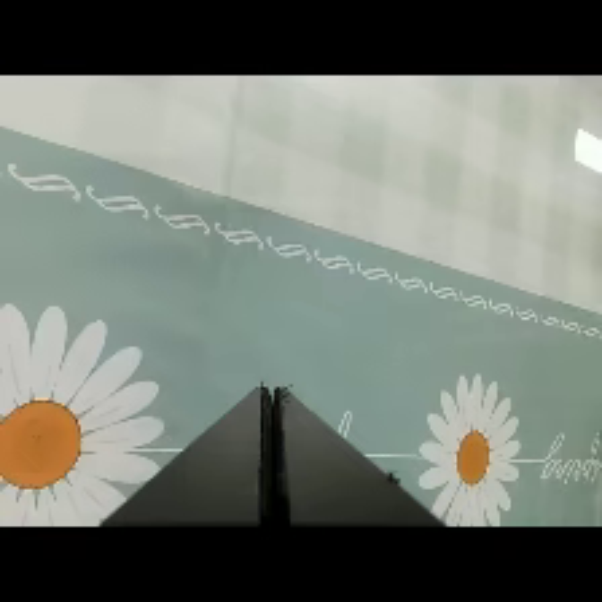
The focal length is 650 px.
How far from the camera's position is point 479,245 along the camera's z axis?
1.592 feet

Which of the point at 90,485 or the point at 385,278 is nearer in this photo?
the point at 90,485

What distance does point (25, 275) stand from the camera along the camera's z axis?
282 mm

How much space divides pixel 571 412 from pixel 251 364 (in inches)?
13.52

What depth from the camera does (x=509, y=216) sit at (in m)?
0.509

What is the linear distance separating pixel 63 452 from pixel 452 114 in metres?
0.352

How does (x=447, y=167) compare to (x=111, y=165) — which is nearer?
(x=111, y=165)

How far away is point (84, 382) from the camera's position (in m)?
0.297

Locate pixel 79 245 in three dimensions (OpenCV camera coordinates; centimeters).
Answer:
(-9.3, -3.0, 29.7)

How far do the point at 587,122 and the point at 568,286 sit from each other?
0.155 m

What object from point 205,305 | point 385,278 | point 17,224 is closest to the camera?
point 17,224

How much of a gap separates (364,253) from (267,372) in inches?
4.15

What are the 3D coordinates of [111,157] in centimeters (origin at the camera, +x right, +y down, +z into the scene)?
(-8.1, -7.4, 30.8)

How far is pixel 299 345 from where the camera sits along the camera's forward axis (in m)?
0.376

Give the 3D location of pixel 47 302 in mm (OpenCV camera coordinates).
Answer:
(-104, -4, 287)

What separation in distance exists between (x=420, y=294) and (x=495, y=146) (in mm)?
147

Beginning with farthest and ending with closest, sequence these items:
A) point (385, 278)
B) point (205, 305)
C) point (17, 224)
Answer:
point (385, 278)
point (205, 305)
point (17, 224)

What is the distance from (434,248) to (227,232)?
17.2 cm

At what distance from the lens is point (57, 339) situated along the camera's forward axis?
290mm

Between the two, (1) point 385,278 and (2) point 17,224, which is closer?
(2) point 17,224

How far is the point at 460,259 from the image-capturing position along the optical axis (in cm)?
47.1

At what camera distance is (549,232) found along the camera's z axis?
0.545 m

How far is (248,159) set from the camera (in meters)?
0.357
